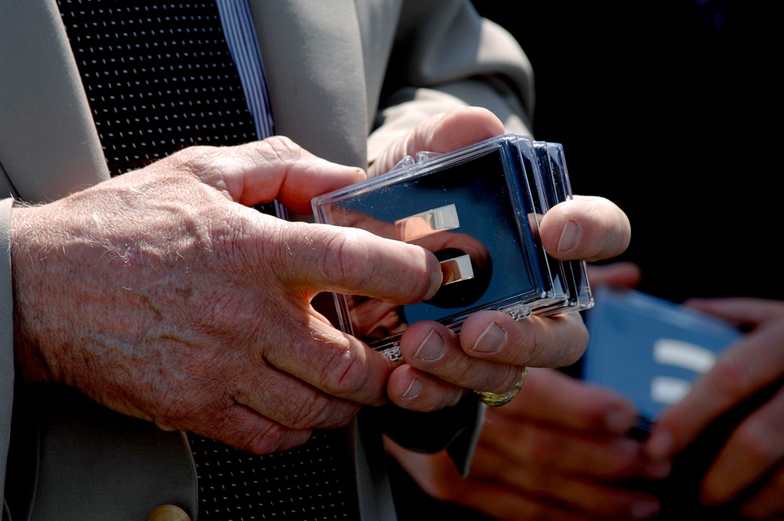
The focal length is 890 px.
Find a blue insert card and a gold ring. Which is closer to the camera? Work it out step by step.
Blue insert card: at (650, 346), depth ≈ 48.8 cm
Gold ring: at (503, 395), depth ≈ 30.8 cm
Compare the depths: 30.8 < 48.8
Closer to the camera: gold ring
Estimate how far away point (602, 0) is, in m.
0.550
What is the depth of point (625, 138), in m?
0.546
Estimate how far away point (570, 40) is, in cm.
56.8
